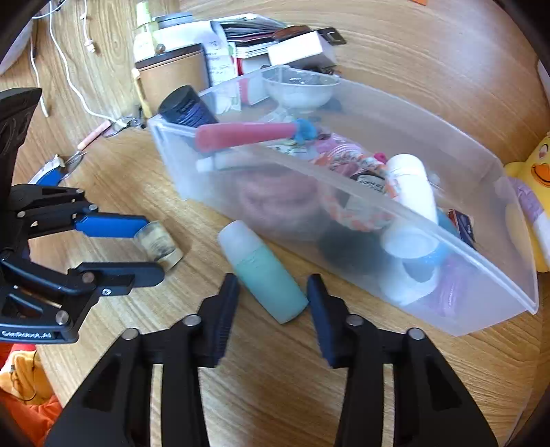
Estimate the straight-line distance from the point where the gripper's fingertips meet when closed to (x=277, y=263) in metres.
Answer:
0.018

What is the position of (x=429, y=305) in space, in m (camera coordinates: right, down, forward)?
(0.092, 0.045, 0.091)

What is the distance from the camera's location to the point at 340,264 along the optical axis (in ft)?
0.382

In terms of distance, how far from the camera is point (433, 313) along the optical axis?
94 mm

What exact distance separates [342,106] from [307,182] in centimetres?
15.8

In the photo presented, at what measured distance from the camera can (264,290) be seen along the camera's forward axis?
0.114 metres

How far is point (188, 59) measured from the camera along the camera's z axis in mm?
173

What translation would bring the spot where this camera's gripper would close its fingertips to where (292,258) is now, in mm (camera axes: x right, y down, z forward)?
(13, -17, 9)

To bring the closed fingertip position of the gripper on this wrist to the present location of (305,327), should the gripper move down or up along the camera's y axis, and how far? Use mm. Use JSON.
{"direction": "down", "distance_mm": 21}

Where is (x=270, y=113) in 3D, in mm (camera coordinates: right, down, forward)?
(-1, -129, 215)

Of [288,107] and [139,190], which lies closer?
[139,190]

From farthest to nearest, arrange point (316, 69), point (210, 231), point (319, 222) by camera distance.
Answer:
1. point (316, 69)
2. point (210, 231)
3. point (319, 222)

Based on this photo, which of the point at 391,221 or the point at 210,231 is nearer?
the point at 391,221

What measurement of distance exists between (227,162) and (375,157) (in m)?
0.113

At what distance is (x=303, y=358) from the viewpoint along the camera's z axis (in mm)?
101

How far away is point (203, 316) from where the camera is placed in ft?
0.269

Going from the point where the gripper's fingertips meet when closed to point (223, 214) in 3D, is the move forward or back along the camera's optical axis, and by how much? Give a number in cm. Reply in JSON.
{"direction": "forward", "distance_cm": 3.1}

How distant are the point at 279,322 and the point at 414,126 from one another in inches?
7.95

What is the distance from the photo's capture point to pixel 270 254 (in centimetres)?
12.4

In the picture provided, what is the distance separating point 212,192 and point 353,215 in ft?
0.317

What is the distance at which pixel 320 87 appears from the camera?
17.9cm

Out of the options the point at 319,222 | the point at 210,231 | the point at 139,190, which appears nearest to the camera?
the point at 319,222

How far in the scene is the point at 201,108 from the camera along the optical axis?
0.109m

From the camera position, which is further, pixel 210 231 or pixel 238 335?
pixel 210 231

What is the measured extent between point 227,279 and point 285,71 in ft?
0.702

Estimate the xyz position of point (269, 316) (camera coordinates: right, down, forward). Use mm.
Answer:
(-1, 51, 116)
